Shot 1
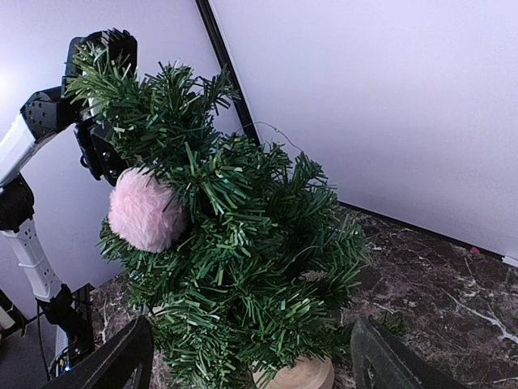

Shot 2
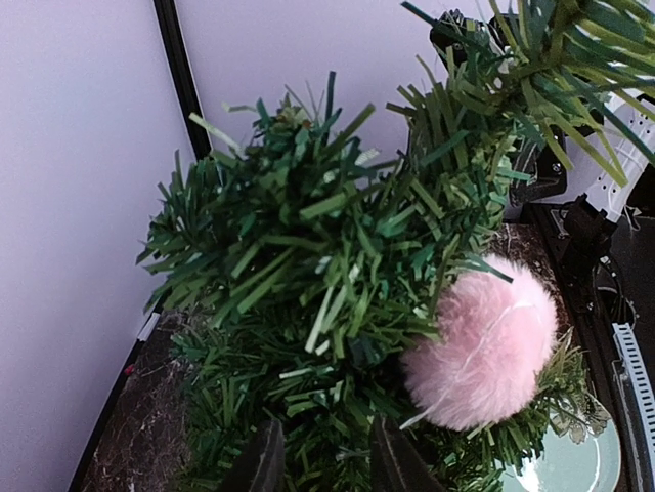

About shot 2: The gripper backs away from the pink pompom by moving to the left.
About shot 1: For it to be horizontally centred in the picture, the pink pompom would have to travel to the right.
